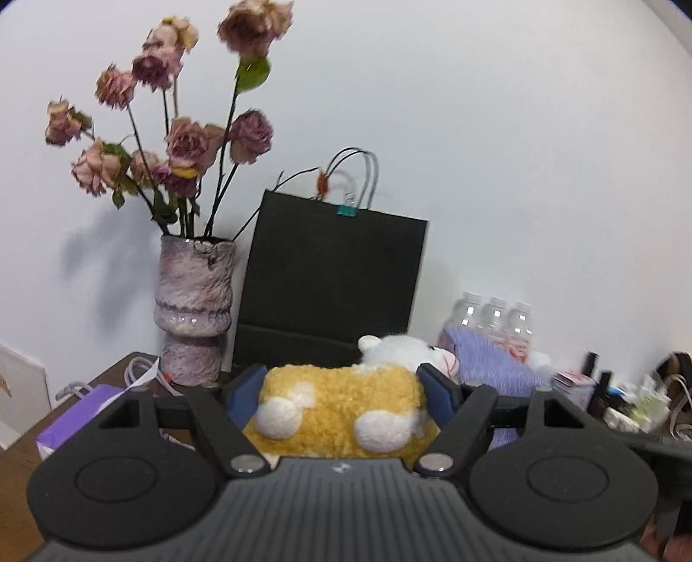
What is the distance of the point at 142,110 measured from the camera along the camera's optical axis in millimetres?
501

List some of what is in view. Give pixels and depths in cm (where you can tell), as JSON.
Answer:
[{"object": "black paper bag", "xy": [333, 285], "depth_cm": 47.9}, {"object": "purple tissue pack", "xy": [73, 424]}, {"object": "yellow-and-white plush sheep", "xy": [346, 402], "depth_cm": 12.7}]

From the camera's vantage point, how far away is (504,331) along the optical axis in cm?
58.4

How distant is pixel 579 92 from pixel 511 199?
17.27 inches

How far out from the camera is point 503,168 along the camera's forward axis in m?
0.580

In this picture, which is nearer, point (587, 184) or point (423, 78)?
point (423, 78)

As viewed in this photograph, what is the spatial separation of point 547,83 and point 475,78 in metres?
0.224

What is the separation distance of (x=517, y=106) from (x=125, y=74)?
0.756 m

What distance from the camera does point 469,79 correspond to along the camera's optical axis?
547 millimetres

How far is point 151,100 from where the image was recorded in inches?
19.71

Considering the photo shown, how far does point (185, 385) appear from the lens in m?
0.479

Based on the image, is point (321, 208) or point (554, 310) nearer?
point (321, 208)

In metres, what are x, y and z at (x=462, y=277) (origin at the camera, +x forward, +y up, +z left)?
(0.607, 0.025, -0.234)

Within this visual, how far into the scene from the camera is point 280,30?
0.852ft

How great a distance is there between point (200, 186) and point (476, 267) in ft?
1.693

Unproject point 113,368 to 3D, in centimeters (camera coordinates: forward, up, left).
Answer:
(45.6, -14.0, 41.0)

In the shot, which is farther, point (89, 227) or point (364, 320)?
point (89, 227)

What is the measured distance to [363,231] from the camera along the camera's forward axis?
0.478 m
